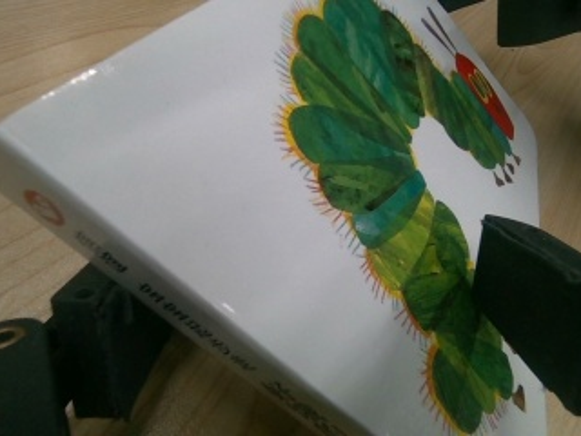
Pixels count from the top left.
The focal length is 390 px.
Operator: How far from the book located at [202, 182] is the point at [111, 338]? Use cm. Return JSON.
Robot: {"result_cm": 2.6}
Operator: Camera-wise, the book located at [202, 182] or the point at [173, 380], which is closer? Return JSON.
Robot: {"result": "book located at [202, 182]"}
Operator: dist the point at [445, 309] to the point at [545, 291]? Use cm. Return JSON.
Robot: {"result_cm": 1.9}
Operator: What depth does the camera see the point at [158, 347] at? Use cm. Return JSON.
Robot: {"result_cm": 7.3}
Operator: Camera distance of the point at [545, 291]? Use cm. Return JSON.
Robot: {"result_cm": 6.8}
